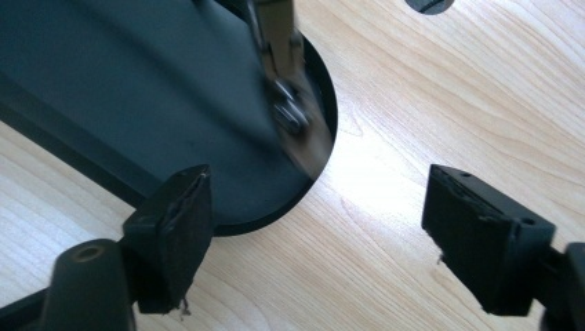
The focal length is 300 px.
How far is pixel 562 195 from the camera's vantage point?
24.9cm

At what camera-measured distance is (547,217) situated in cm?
24.6

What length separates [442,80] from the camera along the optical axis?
24.0 centimetres

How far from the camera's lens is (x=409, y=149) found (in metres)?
0.235

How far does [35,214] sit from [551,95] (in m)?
0.409

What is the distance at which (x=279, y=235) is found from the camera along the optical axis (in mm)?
222

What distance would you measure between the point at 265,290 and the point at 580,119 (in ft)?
0.973

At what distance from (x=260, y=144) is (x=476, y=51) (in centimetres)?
19.3

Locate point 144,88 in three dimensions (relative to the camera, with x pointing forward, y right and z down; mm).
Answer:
(213, -105, -55)

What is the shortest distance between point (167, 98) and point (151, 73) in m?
0.021

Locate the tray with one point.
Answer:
(171, 104)

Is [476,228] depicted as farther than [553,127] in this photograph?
No

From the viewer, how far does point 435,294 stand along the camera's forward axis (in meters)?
0.234

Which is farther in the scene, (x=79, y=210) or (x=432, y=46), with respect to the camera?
(x=432, y=46)

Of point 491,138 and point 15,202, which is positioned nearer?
point 15,202

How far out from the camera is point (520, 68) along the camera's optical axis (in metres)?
0.248

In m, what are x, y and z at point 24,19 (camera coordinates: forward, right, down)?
(0.207, -0.185, -0.101)

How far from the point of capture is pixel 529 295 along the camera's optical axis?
67 mm
